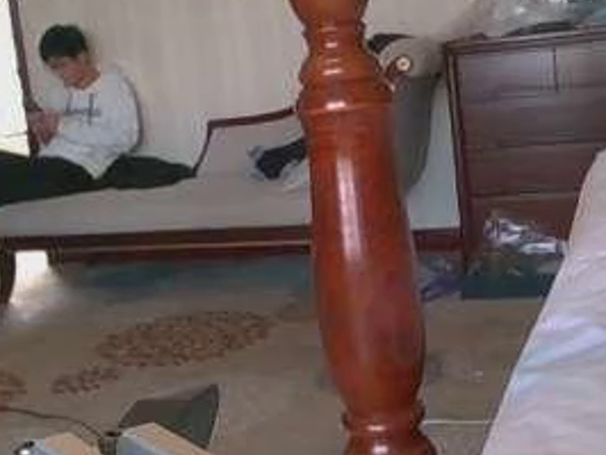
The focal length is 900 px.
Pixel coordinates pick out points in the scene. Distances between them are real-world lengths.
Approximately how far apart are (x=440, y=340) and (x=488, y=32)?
4.096 ft

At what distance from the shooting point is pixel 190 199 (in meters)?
3.57

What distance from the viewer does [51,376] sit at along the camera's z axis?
9.244 ft

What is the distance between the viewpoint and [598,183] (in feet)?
4.72

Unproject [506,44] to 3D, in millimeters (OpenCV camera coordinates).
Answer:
(744, -669, 3199)

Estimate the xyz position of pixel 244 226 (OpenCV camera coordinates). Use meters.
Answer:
(-0.211, -0.007, 3.408)

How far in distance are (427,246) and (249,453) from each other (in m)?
2.00

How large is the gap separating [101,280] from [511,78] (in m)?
1.99

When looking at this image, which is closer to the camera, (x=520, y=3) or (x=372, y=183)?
(x=372, y=183)

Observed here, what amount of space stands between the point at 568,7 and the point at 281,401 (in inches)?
71.01

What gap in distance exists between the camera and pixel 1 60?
202.30 inches

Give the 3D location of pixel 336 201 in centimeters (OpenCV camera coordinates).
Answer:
(3.0, -2.3, 78.6)

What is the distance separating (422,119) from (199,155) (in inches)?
46.80

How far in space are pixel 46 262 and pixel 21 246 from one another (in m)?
0.77

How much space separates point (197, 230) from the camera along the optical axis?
11.448 ft

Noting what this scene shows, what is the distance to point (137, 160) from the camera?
4181 mm

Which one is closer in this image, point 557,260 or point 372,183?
point 372,183

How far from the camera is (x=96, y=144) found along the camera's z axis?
13.447 feet

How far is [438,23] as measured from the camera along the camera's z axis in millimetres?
3746

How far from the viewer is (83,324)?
3.38 m
